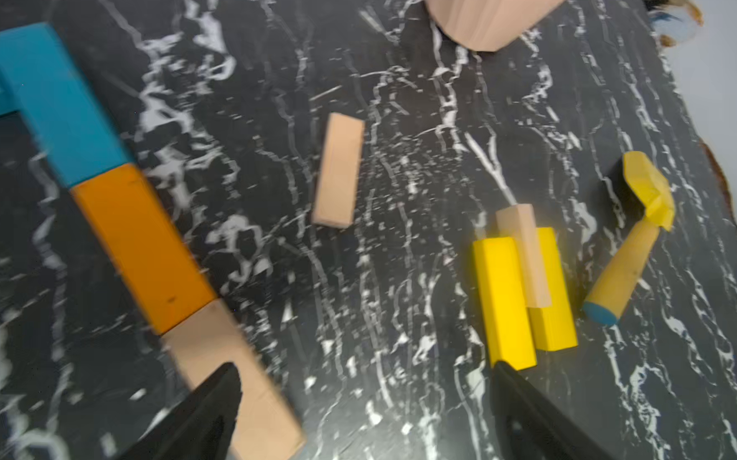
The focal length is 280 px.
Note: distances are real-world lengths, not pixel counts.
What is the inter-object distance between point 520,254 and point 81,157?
0.289 metres

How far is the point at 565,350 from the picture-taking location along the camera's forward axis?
0.793 ft

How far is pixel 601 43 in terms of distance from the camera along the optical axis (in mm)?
337

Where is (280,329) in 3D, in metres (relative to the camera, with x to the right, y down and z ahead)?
(-0.055, 0.058, 0.177)

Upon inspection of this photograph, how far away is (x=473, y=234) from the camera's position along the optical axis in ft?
0.766

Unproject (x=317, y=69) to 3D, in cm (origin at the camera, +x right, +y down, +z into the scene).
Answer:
(-4.0, -11.8, 21.6)

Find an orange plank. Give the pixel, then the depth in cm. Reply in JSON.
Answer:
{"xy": [143, 242], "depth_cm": 15.1}

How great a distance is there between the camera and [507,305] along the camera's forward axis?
214 millimetres

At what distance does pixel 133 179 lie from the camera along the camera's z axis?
6.06 inches

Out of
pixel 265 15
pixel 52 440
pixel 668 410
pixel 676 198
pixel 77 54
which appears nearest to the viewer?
pixel 52 440

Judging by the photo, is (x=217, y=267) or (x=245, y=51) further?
(x=245, y=51)

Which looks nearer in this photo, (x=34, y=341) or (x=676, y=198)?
(x=34, y=341)

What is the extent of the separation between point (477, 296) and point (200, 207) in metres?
0.207

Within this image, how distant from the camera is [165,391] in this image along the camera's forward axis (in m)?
0.155

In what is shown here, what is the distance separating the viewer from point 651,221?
0.260 meters

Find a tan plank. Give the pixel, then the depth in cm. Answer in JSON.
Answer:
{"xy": [260, 400], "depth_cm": 15.4}

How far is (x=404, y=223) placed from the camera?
0.215m

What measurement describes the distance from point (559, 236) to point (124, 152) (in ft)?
1.099

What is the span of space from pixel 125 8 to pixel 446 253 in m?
0.276
